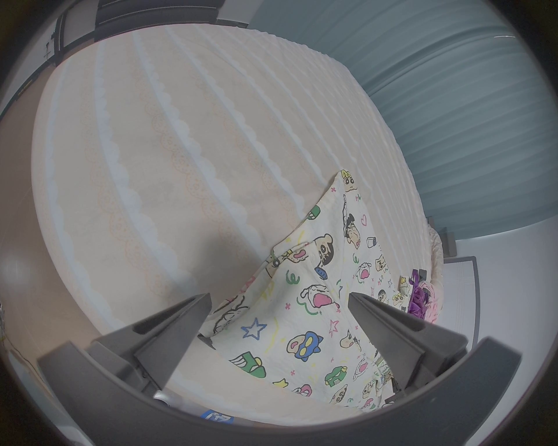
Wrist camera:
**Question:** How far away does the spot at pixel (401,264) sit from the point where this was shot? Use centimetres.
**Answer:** Around 40.0 cm

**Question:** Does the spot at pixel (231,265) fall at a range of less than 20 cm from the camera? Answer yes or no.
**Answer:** Yes

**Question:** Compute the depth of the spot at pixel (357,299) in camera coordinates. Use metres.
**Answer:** Around 0.077 m

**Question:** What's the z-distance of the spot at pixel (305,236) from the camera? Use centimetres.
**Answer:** Around 18.3 cm

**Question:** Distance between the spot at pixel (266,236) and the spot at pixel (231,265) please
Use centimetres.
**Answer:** Around 4.9 cm

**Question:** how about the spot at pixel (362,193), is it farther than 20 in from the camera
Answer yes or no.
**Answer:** No

